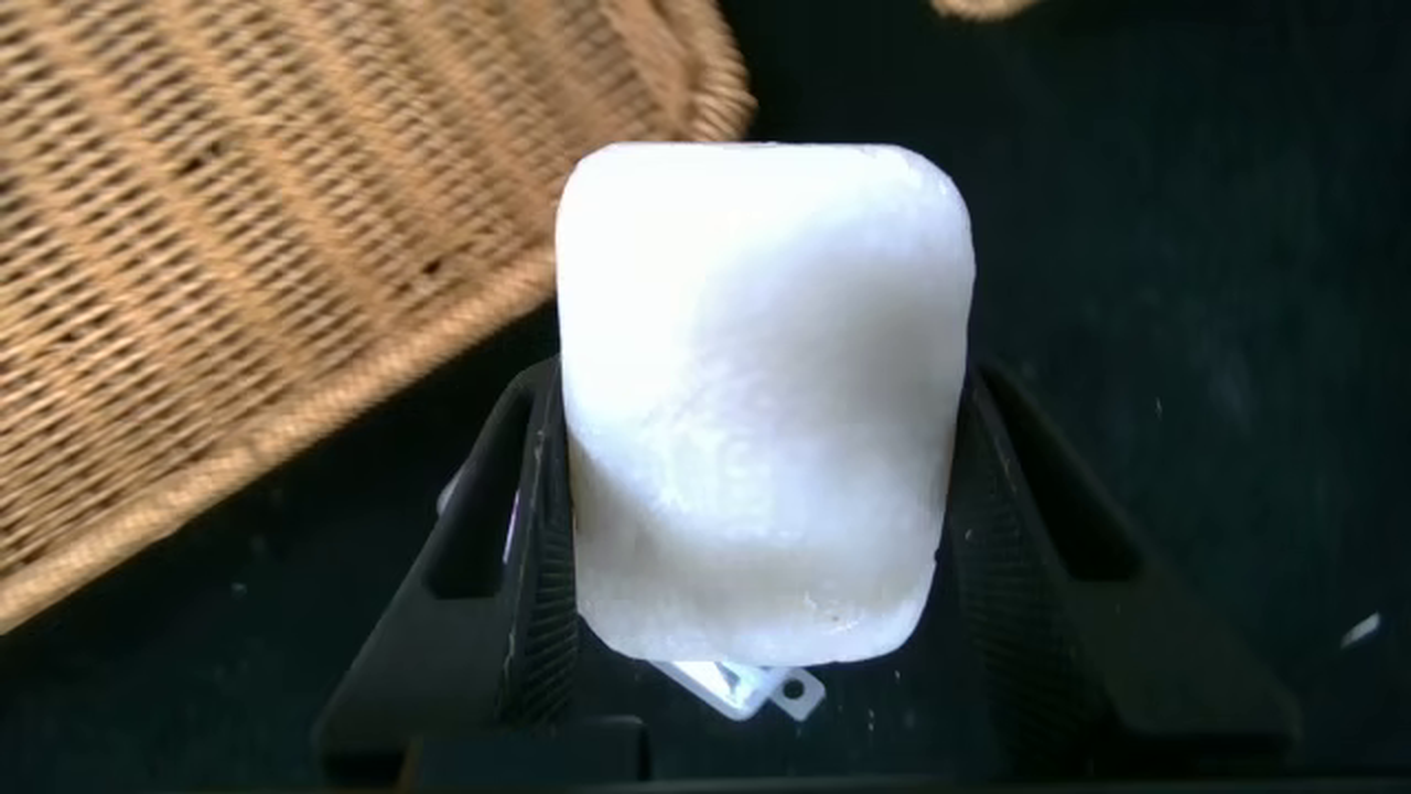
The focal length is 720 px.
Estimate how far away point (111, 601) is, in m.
0.224
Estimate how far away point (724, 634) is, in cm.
11.7
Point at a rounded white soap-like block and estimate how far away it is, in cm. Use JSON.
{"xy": [766, 263], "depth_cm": 9.9}
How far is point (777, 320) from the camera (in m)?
0.101
